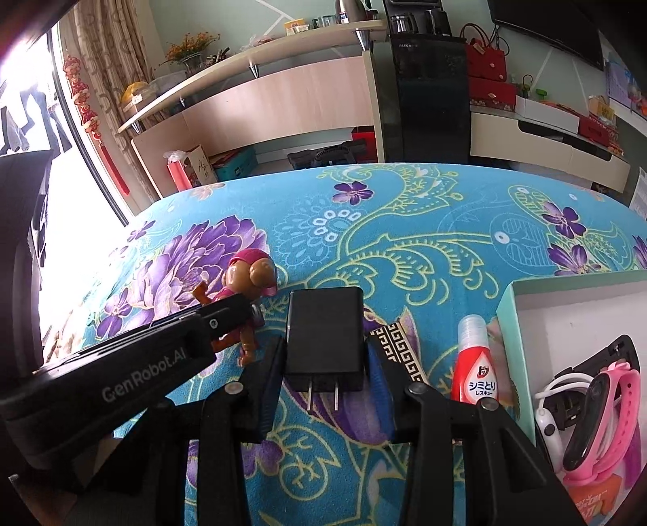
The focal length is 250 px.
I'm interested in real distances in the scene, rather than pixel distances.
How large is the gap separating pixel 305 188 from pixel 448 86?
989mm

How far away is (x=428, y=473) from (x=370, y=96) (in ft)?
2.952

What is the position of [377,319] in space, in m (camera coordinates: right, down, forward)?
(0.036, 0.027, 0.159)

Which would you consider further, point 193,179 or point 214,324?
point 193,179

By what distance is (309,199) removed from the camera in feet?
0.864

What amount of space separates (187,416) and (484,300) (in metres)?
0.180

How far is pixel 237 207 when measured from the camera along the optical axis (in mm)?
296

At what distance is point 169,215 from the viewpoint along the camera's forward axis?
349 millimetres

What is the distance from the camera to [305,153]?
115.5cm

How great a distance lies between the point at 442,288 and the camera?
0.528 feet

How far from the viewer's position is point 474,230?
18.6 cm

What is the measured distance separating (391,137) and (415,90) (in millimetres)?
388

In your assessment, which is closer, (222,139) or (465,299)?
(465,299)

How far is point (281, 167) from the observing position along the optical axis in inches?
57.06

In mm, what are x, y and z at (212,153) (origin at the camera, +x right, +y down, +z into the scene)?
(-742, -840, 1397)

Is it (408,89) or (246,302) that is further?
(408,89)

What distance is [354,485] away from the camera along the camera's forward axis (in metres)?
0.094

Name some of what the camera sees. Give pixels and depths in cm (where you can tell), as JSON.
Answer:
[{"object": "pink watch", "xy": [607, 405]}, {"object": "mint box", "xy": [506, 308], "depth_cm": 11.9}, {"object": "black plug charger", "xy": [324, 328], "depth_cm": 11.6}]
